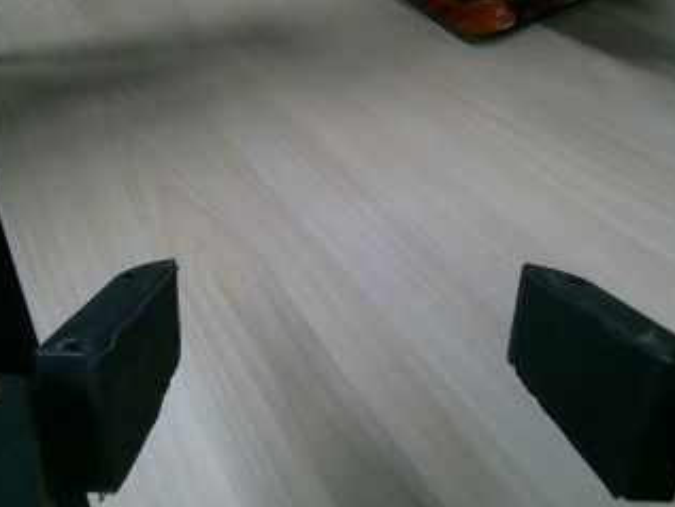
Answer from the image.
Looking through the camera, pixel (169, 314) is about 8.5 centimetres away.
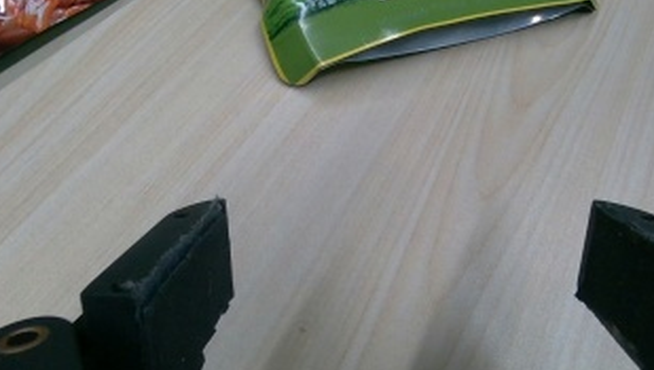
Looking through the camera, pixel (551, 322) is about 12.6 centimetres away.
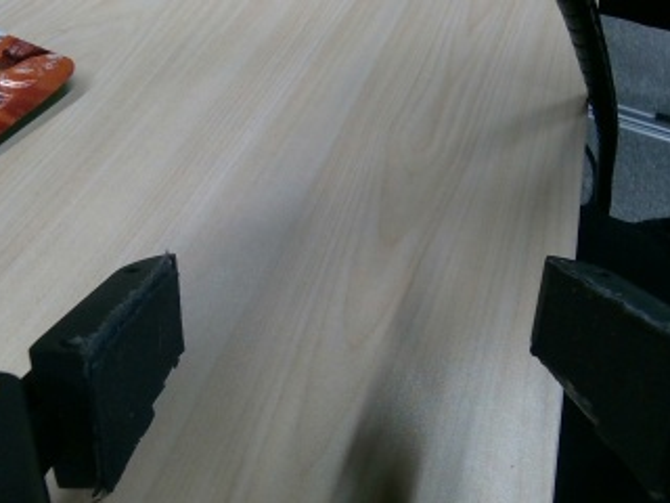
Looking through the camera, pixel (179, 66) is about 21.5 centimetres away.
